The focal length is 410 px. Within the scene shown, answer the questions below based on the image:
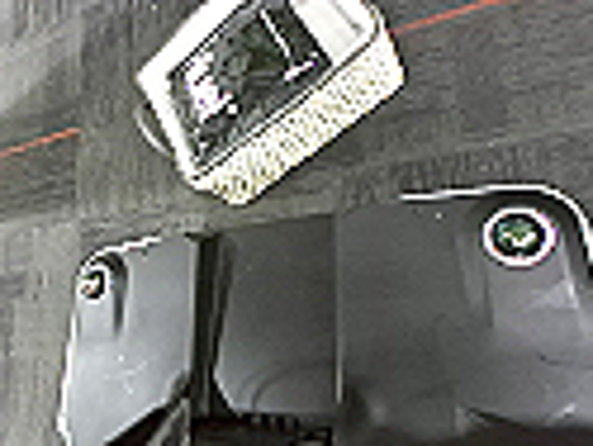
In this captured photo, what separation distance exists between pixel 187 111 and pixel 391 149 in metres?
0.371

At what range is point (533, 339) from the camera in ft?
1.237

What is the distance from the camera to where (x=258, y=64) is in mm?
684

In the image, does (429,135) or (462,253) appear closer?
(462,253)

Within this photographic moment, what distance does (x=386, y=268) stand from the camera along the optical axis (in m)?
0.442

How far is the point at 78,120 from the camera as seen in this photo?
1070mm

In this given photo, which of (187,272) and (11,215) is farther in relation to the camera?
(11,215)

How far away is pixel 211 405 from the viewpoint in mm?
500

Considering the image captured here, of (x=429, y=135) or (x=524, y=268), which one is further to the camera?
(x=429, y=135)

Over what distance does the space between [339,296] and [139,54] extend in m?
0.882

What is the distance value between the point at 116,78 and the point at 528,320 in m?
1.047

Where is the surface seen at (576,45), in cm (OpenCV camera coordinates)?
(41.6, -26.6, 67.0)

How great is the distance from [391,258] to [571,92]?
1.451 feet

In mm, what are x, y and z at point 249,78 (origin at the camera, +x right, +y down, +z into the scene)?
(-80, -240, 685)

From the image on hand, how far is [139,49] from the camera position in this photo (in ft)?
3.352

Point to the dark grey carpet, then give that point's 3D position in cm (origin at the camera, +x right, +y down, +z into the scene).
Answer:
(16, 268), at (-78.3, 12.6, 107.6)

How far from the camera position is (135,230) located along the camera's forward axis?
36.87 inches

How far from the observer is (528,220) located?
1.291ft
